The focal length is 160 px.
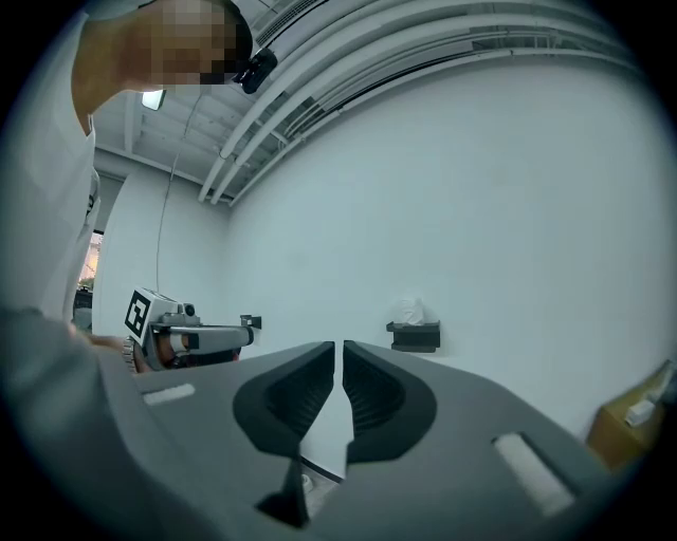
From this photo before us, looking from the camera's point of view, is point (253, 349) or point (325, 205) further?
point (253, 349)

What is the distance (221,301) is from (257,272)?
106.3 cm

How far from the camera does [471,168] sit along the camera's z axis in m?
0.491

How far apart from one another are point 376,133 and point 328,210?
0.586 meters

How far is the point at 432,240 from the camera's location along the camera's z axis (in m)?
0.567

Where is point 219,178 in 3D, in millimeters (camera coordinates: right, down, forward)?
(-1653, -1245, 1735)

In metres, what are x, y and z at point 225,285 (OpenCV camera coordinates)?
(-1.403, 0.225, 1.737)

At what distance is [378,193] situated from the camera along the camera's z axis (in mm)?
739

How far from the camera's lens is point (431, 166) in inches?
23.62

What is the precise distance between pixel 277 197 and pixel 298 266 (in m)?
0.764

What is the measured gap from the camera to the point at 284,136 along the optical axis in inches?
46.63

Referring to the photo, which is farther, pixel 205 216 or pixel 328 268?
pixel 205 216

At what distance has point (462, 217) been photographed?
50.6cm

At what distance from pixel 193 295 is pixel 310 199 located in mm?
1824

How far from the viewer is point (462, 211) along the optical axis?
0.508 m

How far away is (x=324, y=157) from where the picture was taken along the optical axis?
1.031m

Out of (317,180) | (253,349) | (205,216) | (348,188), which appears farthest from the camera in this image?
(205,216)
